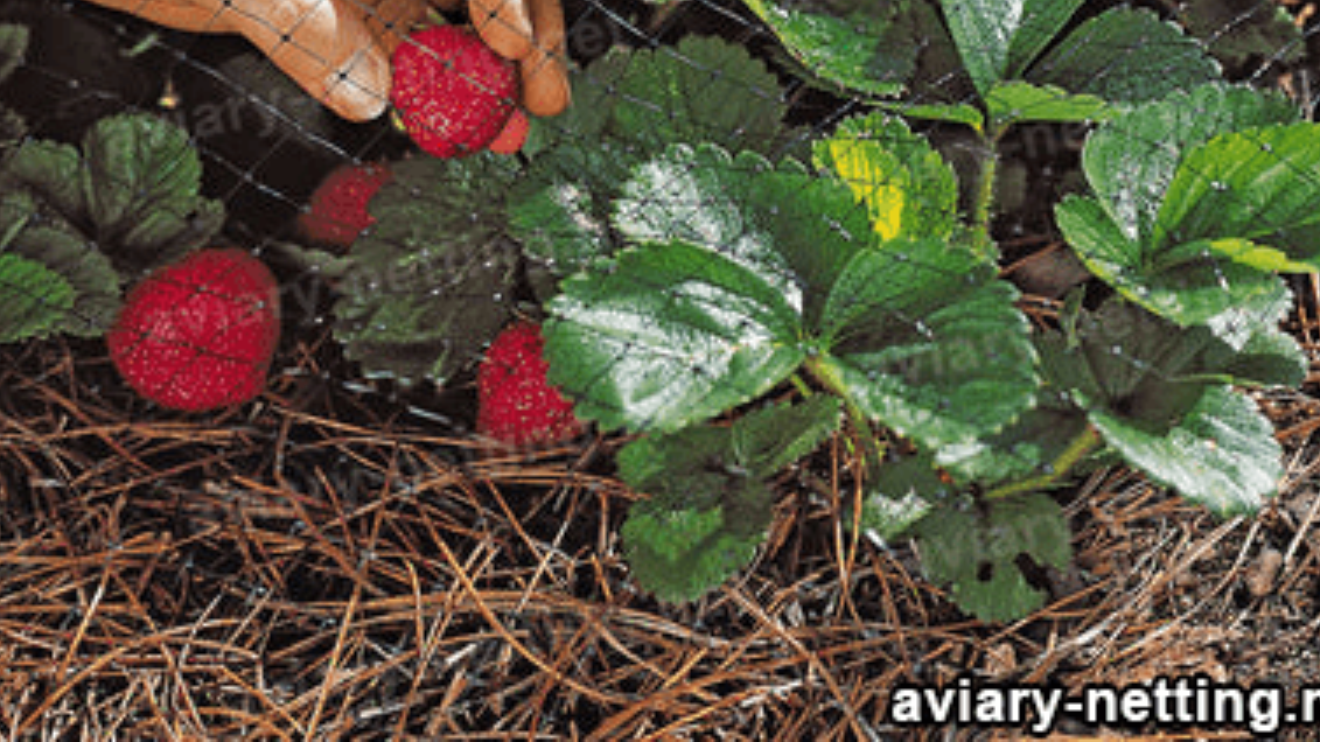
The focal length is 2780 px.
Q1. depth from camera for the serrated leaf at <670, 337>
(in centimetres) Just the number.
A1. 60.9

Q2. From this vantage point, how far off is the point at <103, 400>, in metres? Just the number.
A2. 0.713

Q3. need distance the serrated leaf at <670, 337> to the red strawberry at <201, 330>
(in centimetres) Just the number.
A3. 13.3

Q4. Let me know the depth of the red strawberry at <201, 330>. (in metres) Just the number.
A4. 0.680

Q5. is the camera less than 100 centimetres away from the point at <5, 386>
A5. Yes

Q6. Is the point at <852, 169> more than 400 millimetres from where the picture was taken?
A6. Yes

